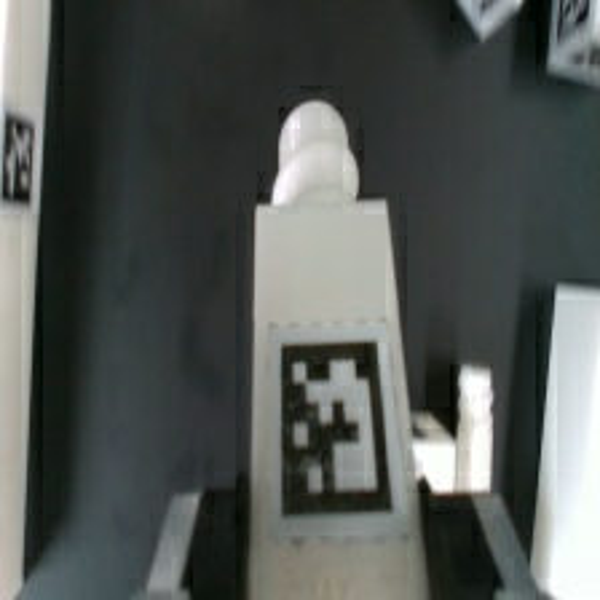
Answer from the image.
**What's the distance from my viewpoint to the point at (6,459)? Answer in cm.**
17.2

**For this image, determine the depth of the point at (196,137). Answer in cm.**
18.7

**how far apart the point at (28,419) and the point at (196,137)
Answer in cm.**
10.0

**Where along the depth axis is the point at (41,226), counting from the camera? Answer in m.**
0.184

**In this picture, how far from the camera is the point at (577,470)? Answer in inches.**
7.8

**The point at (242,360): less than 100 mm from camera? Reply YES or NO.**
NO

